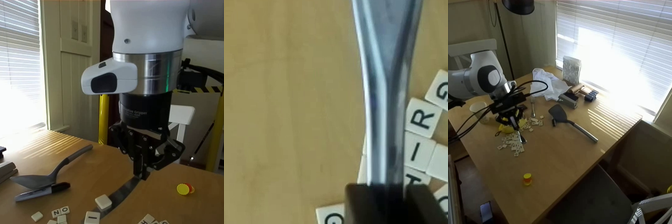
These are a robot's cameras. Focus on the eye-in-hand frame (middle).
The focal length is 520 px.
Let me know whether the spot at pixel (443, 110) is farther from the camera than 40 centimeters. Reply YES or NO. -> NO
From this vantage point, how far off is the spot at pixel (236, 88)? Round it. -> 30 centimeters
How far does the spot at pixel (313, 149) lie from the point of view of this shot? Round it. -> 30 centimeters
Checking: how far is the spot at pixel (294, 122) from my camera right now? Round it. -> 30 centimeters
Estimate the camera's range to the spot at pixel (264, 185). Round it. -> 30 centimeters
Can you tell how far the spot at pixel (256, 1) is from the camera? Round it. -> 30 centimeters
